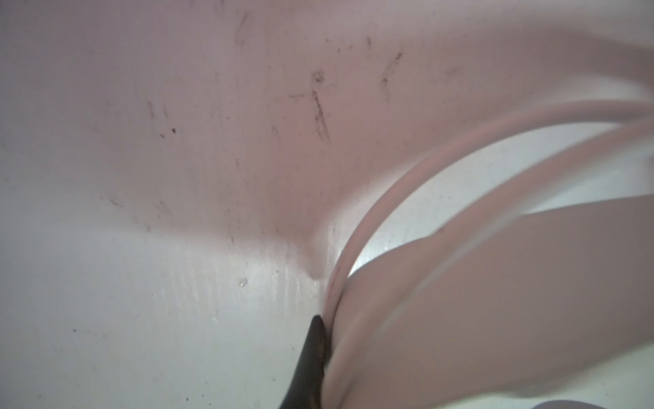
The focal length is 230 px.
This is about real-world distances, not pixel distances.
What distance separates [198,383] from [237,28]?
16.4 centimetres

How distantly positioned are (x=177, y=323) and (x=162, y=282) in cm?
2.4

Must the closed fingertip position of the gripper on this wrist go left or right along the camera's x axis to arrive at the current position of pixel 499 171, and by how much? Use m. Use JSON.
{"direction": "right", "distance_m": 0.071}

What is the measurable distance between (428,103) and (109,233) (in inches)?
5.36

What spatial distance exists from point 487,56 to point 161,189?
0.422 feet

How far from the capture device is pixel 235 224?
0.097 m

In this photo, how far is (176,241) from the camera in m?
0.098

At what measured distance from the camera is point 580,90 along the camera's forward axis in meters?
0.084

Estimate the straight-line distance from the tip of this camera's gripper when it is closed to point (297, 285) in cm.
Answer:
2.5

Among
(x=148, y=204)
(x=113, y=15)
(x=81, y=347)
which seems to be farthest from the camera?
(x=81, y=347)

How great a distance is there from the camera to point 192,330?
0.115 m

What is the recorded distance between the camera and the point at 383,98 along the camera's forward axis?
0.083 metres

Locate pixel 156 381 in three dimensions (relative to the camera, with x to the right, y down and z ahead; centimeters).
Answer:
(-9.5, 9.3, 12.7)

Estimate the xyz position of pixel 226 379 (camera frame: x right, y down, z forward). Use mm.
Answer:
(-58, 95, 130)

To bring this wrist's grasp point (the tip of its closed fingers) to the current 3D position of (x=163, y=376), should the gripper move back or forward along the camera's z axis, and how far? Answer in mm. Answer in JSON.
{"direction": "forward", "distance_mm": 31}

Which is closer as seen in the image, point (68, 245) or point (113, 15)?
point (113, 15)

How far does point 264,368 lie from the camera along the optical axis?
128 millimetres

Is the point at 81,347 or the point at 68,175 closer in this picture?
the point at 68,175

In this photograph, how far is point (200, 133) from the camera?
3.29 inches

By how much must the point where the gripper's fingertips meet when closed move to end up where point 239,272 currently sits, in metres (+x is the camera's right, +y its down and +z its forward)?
(-0.040, -0.020, 0.011)

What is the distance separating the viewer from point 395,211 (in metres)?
0.099

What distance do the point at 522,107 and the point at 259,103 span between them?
9.7cm

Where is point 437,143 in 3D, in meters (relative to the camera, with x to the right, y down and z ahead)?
(0.042, -0.021, 0.089)

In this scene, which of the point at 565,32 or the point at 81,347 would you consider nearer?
the point at 565,32

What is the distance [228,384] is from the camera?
0.131 m

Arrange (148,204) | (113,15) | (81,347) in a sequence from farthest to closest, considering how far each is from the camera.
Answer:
(81,347) → (148,204) → (113,15)

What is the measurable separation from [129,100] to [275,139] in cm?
5.0
